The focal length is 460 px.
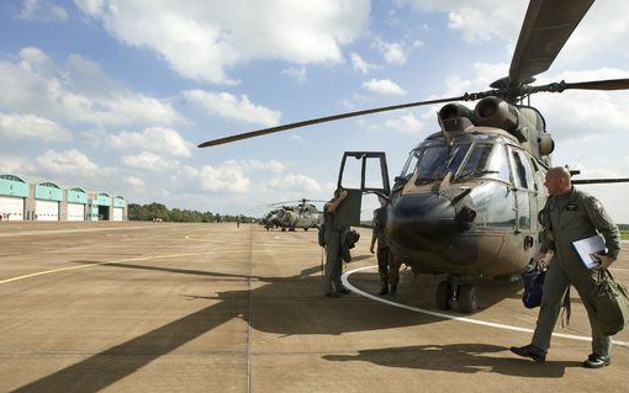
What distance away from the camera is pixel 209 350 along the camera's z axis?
4.74m

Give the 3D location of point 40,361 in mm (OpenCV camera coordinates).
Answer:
(-2623, 1581, 4291)

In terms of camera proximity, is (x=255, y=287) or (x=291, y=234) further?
(x=291, y=234)

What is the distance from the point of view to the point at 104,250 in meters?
17.9

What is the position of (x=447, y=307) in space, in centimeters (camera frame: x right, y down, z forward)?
(207, 174, 721)

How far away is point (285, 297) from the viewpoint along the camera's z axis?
813cm

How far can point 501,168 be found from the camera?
715 centimetres

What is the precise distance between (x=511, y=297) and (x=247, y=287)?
16.9 ft

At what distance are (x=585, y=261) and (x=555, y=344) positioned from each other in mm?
1377

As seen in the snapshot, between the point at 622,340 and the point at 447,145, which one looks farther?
the point at 447,145

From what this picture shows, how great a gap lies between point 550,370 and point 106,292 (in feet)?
23.3

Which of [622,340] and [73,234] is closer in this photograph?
[622,340]

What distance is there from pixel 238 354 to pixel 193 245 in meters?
17.8

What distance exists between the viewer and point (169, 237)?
30.9 m

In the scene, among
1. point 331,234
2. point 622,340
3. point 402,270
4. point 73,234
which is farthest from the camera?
point 73,234

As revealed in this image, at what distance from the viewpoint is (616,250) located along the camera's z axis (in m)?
4.61

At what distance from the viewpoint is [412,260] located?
6361mm

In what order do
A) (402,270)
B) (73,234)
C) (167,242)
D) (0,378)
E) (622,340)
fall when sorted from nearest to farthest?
(0,378) → (622,340) → (402,270) → (167,242) → (73,234)

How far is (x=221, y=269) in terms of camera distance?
39.9 ft

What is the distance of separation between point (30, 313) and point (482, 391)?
5.97 m

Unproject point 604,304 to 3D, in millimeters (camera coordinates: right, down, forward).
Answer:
(2793, 1046, 4472)

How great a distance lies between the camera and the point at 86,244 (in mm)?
21478

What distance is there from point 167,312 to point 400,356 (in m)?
3.58
